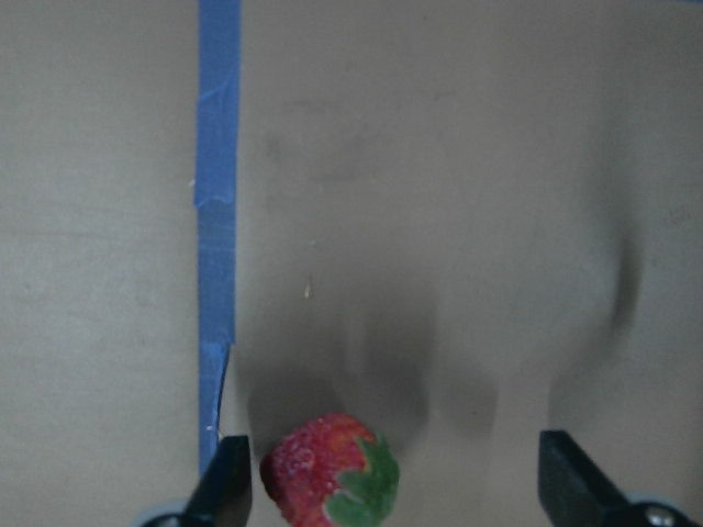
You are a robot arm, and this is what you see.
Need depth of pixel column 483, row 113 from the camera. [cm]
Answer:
around 13.3 centimetres
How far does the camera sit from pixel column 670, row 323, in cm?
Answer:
around 15.0 centimetres
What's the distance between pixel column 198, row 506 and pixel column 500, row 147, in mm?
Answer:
around 114 millimetres
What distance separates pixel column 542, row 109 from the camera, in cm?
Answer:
around 13.3 centimetres
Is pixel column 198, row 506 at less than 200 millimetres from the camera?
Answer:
yes
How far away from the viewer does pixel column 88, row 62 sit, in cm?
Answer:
around 12.4 centimetres
